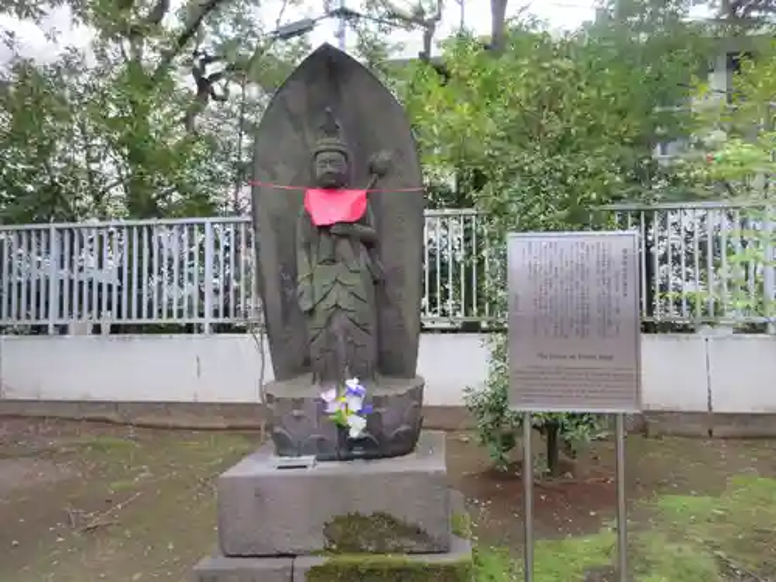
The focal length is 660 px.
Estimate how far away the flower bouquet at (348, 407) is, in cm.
318.2
